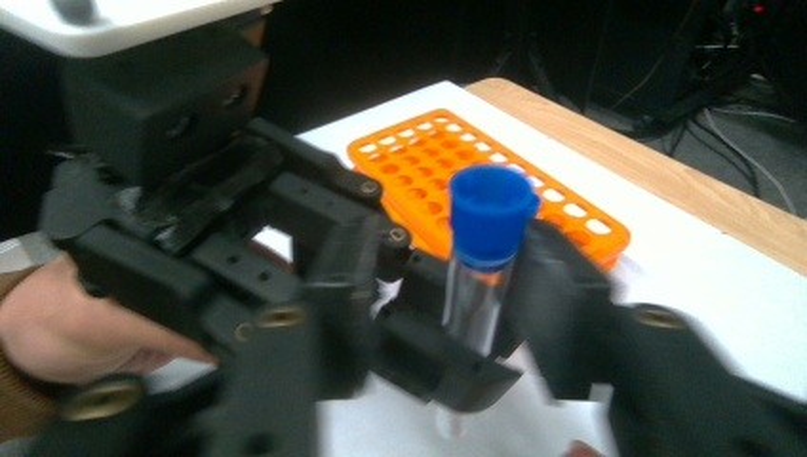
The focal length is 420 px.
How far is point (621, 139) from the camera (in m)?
0.495
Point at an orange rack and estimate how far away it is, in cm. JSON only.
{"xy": [413, 155], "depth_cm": 39.0}
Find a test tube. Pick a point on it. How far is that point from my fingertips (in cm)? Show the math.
Where the fingertips would meet: pixel (435, 252), depth: about 11.2 cm
Test tube: pixel (493, 198), depth: about 8.7 cm
Forward = object depth - fingertip depth = 8.7 - 11.2 = -2.5 cm
Right of the fingertips: about 1.0 cm
Down from the fingertips: about -1.3 cm
Distance = sqrt(forward^2 + right^2 + down^2) = sqrt((-2.5)^2 + 1.0^2 + (-1.3)^2) = 3.0 cm
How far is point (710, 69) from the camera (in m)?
1.508
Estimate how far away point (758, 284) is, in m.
0.312
